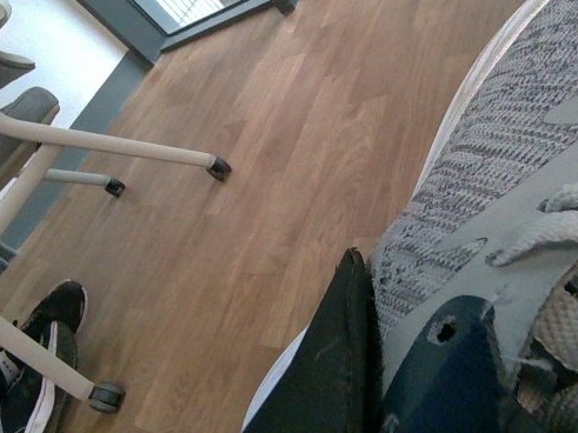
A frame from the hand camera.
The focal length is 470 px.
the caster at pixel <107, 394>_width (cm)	5.5
